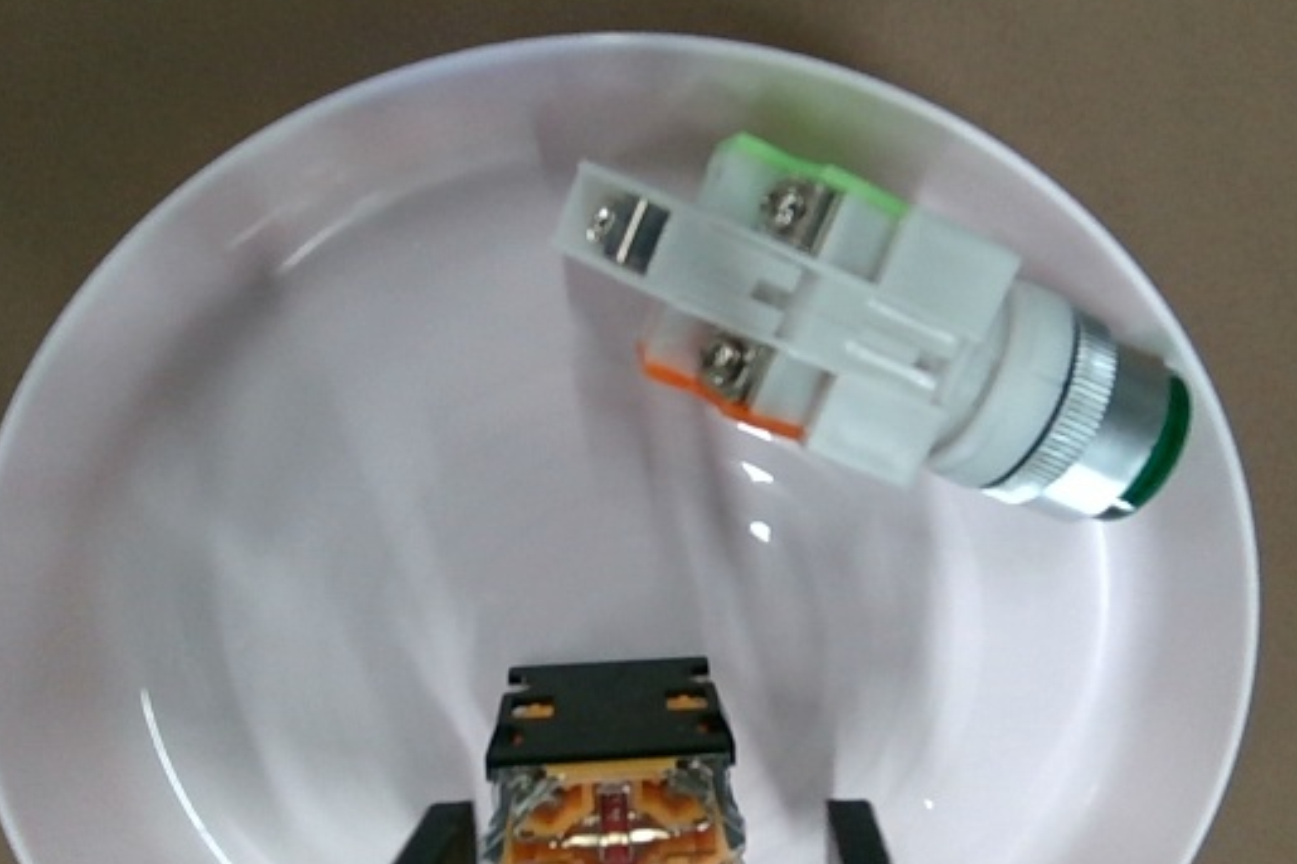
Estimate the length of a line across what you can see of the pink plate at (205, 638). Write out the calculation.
Physical span ≈ 17.6 cm
Edge pixels: (0, 424), (1255, 663)
Span in pixels = √((1255 − 0)² + (663 − 424)²) = 1278 px
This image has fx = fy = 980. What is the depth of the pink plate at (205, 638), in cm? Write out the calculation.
Depth = focal length × physical span / span in pixels = 980 × 17.6 / 1278 = 13.5 cm
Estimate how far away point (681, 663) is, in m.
0.154
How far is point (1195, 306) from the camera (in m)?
0.150
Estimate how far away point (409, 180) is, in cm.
12.5
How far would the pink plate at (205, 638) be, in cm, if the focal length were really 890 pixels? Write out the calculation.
Depth = focal length × physical span / span in pixels = 890 × 17.6 / 1278 = 12.3 cm
